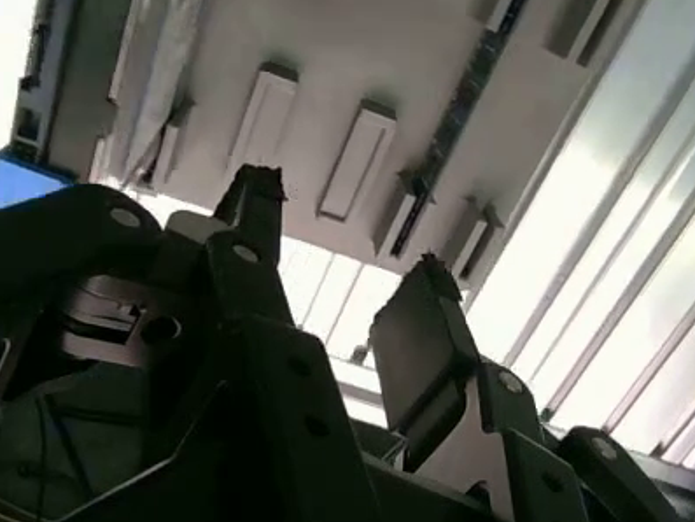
<question>Order the spot at pixel 575,263 and the spot at pixel 326,86 by distance to the camera: which is closest?</question>
<answer>the spot at pixel 326,86</answer>
<question>Order the spot at pixel 541,41 and the spot at pixel 680,321 by distance to the camera: which is closest?</question>
<answer>the spot at pixel 541,41</answer>
<question>Order the spot at pixel 142,170 and the spot at pixel 282,42 by distance to the camera: which is closest?</question>
<answer>the spot at pixel 142,170</answer>
<question>Determine the distance from the spot at pixel 575,263 to the spot at pixel 680,321.</question>
<answer>roughly 7cm</answer>
